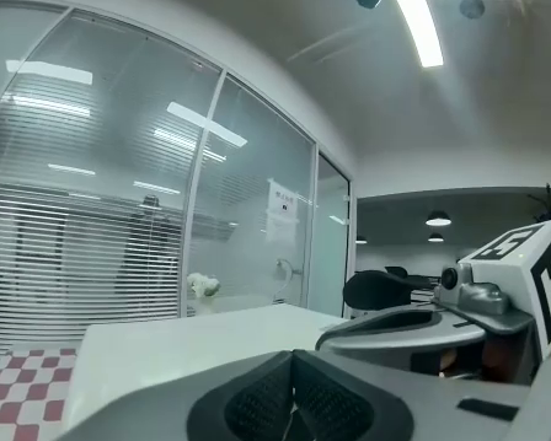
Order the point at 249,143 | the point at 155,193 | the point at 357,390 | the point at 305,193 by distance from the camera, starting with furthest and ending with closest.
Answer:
the point at 305,193
the point at 249,143
the point at 155,193
the point at 357,390

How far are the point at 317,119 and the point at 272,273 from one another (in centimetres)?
165.7

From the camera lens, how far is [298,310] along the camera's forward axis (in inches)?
14.93

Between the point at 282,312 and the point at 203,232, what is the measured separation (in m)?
0.720

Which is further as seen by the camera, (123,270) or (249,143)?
(249,143)

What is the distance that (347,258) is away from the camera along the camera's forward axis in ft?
7.320

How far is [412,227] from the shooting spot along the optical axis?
4146 mm

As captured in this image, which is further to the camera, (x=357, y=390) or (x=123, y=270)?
(x=123, y=270)

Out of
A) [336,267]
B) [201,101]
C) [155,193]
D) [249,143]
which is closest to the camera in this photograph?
[155,193]

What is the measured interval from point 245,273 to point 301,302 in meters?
0.672

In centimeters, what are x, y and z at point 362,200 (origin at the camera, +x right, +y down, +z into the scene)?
(118.5, -29.8, 242.6)

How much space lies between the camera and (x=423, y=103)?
179.3 centimetres

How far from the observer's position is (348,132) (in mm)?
2432

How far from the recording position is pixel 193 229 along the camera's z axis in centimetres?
91.0

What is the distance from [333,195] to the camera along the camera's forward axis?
6.824 ft

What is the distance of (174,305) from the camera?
2.534 ft

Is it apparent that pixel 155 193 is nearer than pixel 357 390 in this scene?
No

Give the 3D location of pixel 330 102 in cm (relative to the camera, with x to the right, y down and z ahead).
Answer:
(65.5, -150.4, 214.7)

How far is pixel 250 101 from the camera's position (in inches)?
49.79

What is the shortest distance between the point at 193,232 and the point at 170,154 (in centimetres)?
41.3

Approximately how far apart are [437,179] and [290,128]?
1.752m

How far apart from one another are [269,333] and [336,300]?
205.0cm

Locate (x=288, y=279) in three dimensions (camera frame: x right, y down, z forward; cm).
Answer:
(9.8, 45.6, 137.7)
